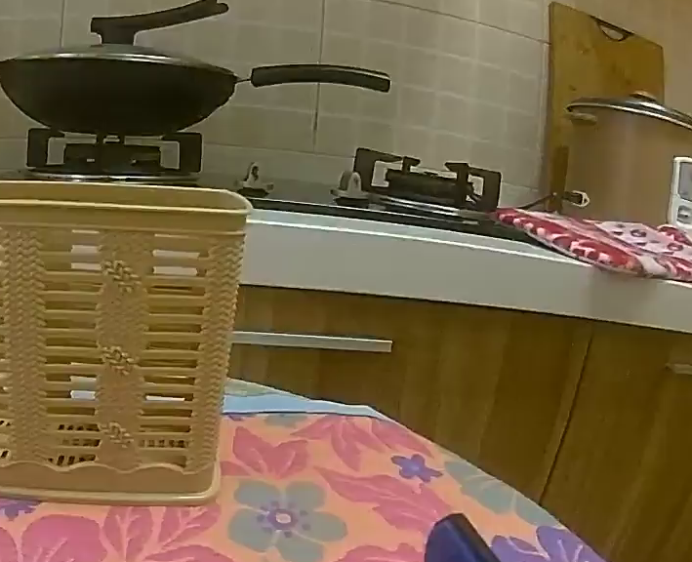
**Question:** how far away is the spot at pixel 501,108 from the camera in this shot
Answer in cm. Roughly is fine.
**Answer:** I'd say 112 cm.

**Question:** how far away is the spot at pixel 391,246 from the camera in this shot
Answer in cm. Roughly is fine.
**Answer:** I'd say 49 cm.

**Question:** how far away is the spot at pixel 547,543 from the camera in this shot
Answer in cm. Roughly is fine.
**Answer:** I'd say 29 cm.

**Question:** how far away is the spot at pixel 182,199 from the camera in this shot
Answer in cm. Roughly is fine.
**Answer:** I'd say 29 cm.

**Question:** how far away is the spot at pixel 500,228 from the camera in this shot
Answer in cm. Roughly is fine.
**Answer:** I'd say 61 cm.

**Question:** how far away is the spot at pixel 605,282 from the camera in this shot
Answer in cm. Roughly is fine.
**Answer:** I'd say 55 cm.

